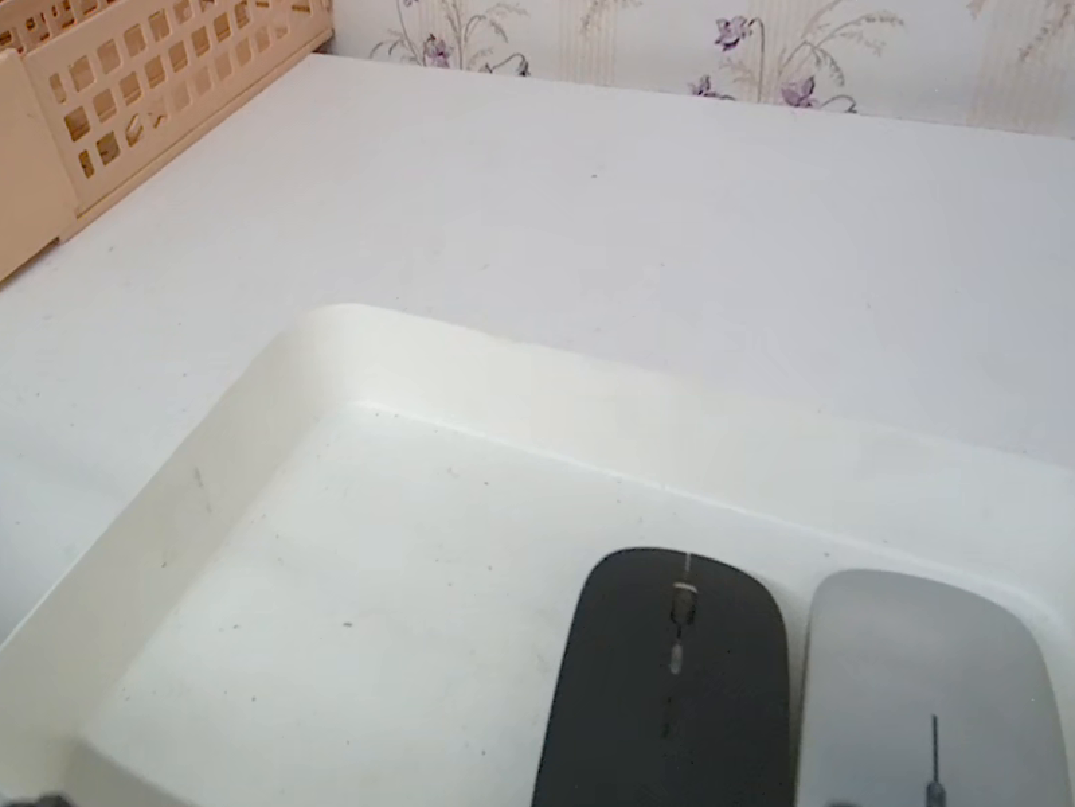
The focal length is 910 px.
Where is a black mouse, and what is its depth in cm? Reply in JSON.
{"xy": [665, 770], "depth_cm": 22.1}
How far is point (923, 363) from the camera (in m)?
0.343
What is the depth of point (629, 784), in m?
0.219
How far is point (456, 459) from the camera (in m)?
0.335
